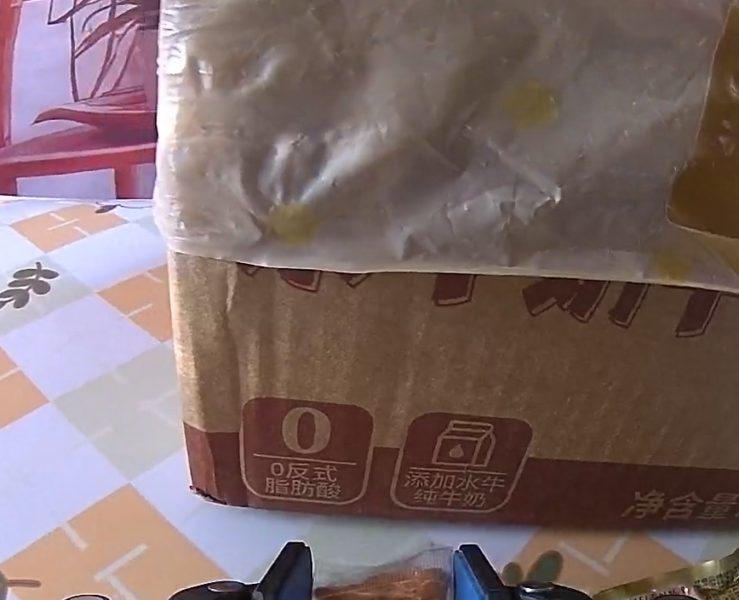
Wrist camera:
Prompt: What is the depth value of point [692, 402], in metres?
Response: 0.163

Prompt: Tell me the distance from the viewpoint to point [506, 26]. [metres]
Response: 0.110

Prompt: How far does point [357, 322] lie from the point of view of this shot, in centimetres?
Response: 14.8

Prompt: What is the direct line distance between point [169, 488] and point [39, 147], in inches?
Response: 17.9

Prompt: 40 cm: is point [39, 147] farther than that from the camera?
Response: yes

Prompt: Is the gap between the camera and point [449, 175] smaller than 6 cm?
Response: no

